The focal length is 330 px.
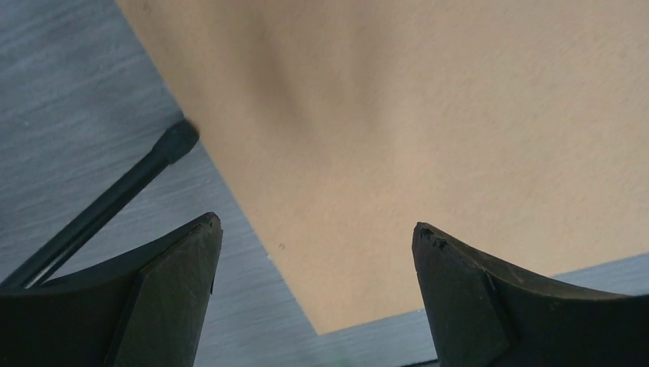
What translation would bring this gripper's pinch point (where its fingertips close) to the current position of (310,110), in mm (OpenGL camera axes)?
(-6, 66, -63)

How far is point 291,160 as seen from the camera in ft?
0.756

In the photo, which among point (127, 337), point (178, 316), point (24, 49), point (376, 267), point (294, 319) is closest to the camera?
point (127, 337)

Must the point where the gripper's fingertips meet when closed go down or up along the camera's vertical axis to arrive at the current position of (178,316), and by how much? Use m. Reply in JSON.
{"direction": "down", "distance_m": 0.023}

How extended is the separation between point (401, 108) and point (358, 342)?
24.1 cm

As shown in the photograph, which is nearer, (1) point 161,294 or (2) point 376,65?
(1) point 161,294

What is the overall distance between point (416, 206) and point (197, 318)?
178 millimetres

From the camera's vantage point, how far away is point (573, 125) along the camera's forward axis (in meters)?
0.218

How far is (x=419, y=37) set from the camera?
0.191 metres

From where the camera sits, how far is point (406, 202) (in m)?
0.248

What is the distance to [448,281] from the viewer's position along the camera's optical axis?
0.106 m

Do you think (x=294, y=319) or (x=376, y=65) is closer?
(x=376, y=65)

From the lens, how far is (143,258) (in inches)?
3.62

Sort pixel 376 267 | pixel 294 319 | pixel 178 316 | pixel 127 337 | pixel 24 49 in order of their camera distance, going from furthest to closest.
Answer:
1. pixel 294 319
2. pixel 376 267
3. pixel 24 49
4. pixel 178 316
5. pixel 127 337

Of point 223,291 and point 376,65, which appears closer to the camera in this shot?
point 376,65

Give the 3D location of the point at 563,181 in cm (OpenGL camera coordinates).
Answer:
(17.5, 0.2, -23.9)

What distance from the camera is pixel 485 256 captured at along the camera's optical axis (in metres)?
0.098

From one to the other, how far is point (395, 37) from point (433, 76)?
0.034 meters

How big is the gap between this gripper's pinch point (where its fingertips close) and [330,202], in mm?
99

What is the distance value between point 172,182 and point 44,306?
0.197m

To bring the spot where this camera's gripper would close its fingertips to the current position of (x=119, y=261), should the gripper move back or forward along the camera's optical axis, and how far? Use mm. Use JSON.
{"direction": "back", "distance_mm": 58}

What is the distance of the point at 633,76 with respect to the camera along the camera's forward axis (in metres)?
0.202

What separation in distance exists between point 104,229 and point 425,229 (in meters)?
0.250

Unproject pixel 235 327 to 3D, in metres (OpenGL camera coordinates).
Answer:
(-0.087, -0.139, -0.320)

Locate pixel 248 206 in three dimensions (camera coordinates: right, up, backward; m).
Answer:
(-0.057, -0.016, -0.249)

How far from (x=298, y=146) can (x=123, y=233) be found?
0.527 ft

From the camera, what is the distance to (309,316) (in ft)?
1.023
